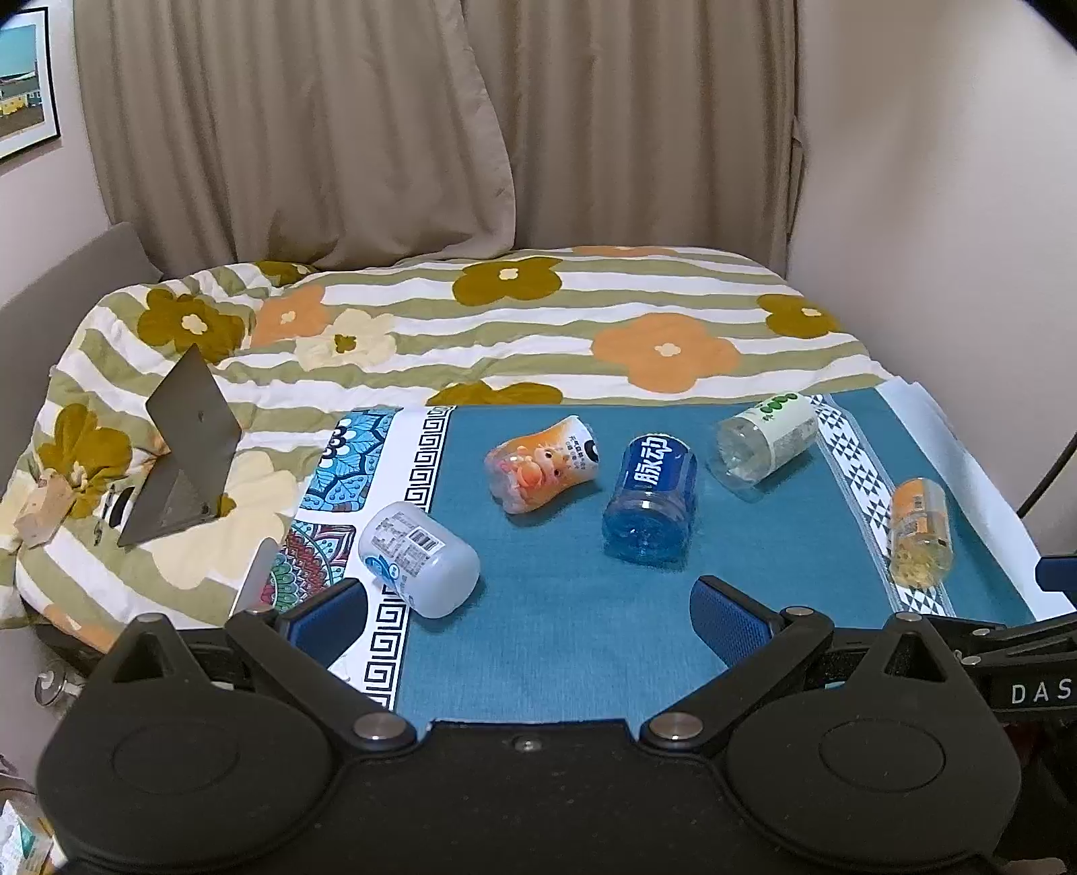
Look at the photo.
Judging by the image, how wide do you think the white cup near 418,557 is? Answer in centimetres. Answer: approx. 5.7 centimetres
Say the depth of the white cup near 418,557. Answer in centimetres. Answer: approx. 32.7 centimetres
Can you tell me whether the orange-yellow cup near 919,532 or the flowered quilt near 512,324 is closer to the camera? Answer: the orange-yellow cup
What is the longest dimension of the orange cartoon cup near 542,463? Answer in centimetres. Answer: approx. 9.3 centimetres
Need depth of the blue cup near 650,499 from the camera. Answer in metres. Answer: approx. 0.348 metres
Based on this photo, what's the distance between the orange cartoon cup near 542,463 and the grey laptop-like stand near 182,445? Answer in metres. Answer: approx. 0.575 metres
